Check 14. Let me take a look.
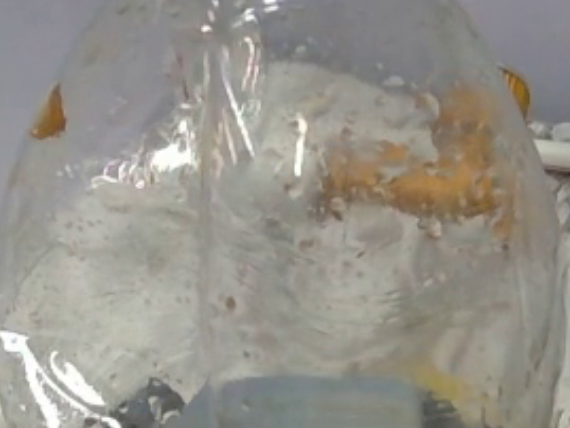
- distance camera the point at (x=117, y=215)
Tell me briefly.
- About 7.8 cm from the camera.
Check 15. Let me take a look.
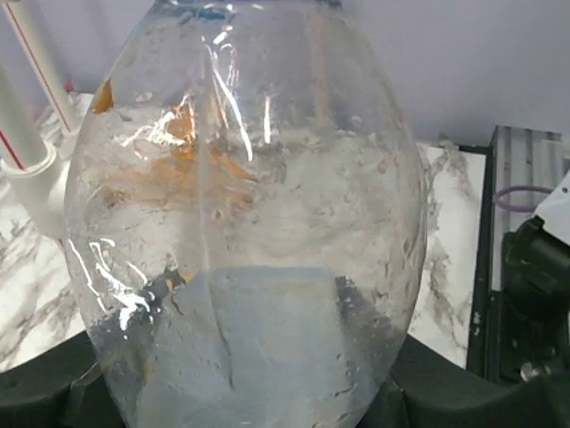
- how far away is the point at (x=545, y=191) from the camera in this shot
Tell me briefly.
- Close to 69.4 cm.
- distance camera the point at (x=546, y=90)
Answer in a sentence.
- It's 73.3 cm away.
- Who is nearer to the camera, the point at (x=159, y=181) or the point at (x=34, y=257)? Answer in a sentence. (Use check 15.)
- It's the point at (x=159, y=181).
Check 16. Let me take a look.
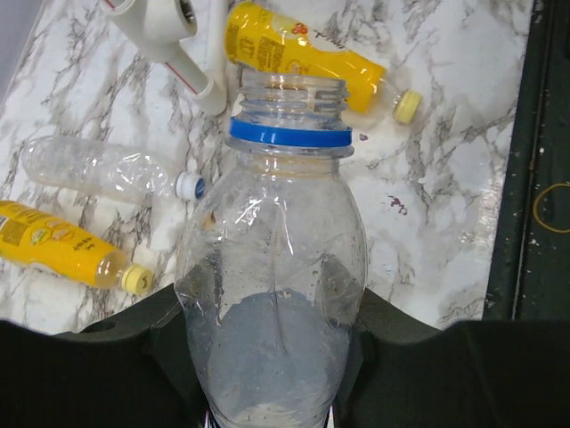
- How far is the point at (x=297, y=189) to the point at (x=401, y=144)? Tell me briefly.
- Close to 31.2 cm.
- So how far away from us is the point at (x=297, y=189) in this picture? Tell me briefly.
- 8.0 cm from the camera.
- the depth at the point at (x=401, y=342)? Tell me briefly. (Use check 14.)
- 7.4 cm.
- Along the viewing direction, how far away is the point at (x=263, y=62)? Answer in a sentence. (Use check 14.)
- Its depth is about 7.5 cm.
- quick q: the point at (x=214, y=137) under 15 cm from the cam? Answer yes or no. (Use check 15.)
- yes
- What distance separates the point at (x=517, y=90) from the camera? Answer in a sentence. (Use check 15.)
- The camera is 74.4 cm from the point at (x=517, y=90).
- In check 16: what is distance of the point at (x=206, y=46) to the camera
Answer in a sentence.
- It's roughly 46.2 cm from the lens.
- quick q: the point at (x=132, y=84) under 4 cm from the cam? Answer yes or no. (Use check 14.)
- no
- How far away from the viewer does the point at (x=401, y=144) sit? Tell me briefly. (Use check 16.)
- 36.1 cm from the camera.
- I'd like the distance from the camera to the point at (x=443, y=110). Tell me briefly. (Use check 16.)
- 35.7 cm from the camera.
